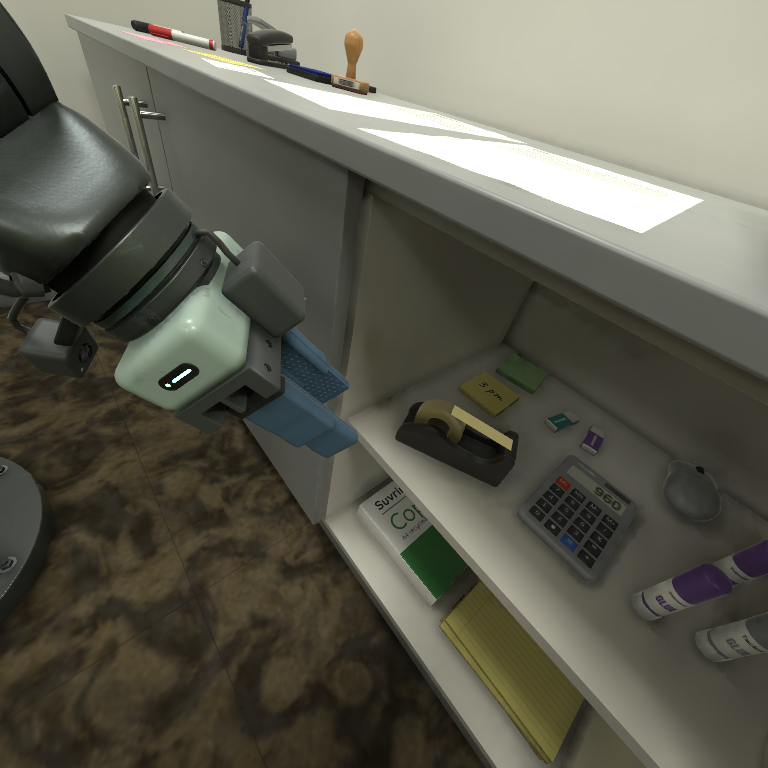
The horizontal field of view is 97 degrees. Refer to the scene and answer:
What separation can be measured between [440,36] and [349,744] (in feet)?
4.031

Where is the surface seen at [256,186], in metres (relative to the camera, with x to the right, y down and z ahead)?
(-0.145, -0.224, 0.381)

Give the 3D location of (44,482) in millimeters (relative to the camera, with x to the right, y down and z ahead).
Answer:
(-726, 211, 717)

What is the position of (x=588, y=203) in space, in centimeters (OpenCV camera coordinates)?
(12.3, -10.9, 20.2)

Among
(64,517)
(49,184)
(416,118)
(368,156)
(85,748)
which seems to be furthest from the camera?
(64,517)

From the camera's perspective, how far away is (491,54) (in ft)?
1.891

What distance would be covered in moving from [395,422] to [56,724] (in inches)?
25.79

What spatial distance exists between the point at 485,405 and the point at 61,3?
138.3cm

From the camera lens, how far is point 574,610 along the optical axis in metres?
0.347

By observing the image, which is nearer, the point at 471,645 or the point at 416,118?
the point at 416,118

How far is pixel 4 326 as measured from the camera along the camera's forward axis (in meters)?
1.016

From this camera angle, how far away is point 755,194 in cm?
41.4

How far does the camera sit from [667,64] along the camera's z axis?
0.432 m

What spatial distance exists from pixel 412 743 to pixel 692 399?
0.693 metres

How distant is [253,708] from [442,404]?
0.573 meters

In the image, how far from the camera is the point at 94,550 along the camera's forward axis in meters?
0.646

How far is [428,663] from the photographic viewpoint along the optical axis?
54.3 centimetres

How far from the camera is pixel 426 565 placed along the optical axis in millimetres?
603

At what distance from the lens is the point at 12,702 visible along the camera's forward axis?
0.492 m

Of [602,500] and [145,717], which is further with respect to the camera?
[145,717]

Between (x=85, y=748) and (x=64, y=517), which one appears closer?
(x=85, y=748)

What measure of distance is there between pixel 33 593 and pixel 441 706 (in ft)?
2.406

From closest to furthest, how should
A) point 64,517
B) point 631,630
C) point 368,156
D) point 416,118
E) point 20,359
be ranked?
1. point 368,156
2. point 631,630
3. point 416,118
4. point 64,517
5. point 20,359
